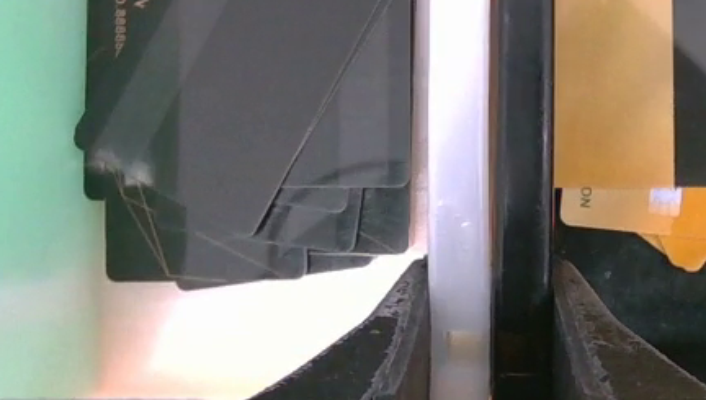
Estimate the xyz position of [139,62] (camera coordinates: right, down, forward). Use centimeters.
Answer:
(-6.2, -4.2, 23.0)

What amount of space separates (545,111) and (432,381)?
56mm

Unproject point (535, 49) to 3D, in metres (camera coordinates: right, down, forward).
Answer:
(0.036, -0.030, 0.136)

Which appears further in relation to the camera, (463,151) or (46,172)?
(46,172)

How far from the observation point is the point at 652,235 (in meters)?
0.200

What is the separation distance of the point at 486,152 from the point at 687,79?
100mm

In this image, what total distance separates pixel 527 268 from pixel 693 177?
9.5 centimetres

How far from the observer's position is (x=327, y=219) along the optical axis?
216 mm

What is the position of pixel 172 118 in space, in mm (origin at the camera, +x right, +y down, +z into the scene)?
(-52, -25, 227)

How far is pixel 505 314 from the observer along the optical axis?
13.1 centimetres

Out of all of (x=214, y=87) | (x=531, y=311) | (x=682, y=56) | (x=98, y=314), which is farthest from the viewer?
(x=98, y=314)

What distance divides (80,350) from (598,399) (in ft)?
0.670

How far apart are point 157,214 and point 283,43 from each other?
6.6 centimetres

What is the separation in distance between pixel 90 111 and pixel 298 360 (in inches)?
3.91

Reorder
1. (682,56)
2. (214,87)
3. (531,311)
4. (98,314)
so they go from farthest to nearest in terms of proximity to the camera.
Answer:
1. (98,314)
2. (214,87)
3. (682,56)
4. (531,311)

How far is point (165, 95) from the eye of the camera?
8.94 inches

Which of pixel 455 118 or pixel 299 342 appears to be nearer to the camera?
pixel 455 118

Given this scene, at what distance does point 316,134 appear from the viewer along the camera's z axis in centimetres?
21.3

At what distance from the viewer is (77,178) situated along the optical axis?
0.241 m

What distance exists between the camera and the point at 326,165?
213 millimetres

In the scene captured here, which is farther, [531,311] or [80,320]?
[80,320]

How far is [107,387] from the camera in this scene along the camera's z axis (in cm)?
24.6

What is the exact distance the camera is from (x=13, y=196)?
233 millimetres
